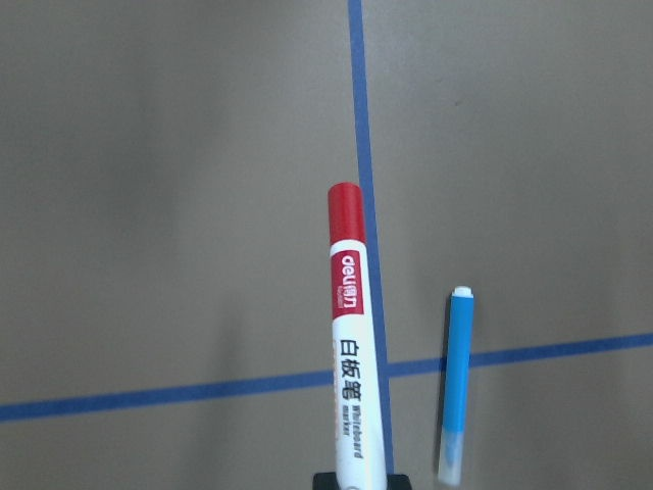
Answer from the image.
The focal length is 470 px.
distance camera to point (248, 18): 319 millimetres
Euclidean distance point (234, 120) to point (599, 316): 311 millimetres
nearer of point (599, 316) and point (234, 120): point (234, 120)
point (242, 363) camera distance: 310 millimetres
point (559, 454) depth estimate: 356 millimetres
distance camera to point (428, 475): 334 millimetres
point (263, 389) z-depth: 312 millimetres
